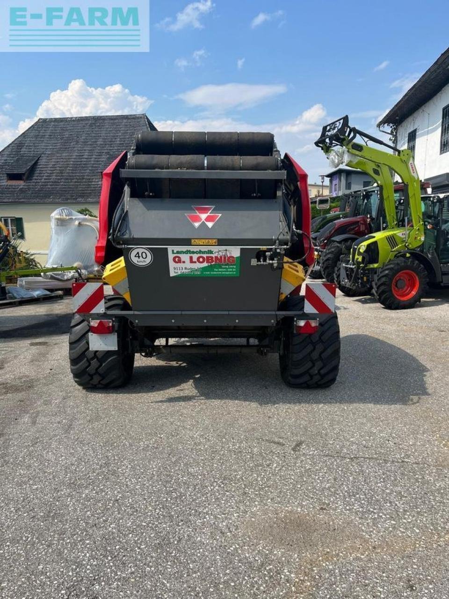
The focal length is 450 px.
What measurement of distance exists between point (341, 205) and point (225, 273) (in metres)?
11.8

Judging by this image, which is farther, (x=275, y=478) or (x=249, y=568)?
(x=275, y=478)

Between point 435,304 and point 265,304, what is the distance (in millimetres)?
6820

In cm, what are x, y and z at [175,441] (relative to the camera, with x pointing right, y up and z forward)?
(-39, -112, 355)

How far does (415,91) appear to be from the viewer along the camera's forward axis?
55.1ft

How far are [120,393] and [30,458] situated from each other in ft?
4.46

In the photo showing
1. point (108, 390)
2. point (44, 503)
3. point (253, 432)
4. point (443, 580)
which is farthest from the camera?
point (108, 390)

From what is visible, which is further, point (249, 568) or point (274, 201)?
point (274, 201)

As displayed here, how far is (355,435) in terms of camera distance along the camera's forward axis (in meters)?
3.63

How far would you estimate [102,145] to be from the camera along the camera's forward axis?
25.1 metres

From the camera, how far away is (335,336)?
4.56m

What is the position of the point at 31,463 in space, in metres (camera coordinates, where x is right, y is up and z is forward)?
(-1.39, -1.18, 3.23)

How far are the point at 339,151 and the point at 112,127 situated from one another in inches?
777

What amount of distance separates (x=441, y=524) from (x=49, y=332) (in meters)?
6.87

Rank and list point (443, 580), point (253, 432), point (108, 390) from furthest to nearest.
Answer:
point (108, 390) → point (253, 432) → point (443, 580)

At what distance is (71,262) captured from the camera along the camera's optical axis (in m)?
12.2

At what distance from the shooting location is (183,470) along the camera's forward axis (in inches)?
123

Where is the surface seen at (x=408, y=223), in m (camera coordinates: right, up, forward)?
(4.00, 1.66, 9.77)

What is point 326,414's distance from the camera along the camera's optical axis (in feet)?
13.3

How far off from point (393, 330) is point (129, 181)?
16.9 ft

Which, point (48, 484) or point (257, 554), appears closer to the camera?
point (257, 554)

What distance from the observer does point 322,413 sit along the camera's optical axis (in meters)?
4.06

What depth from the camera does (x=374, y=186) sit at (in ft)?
38.1
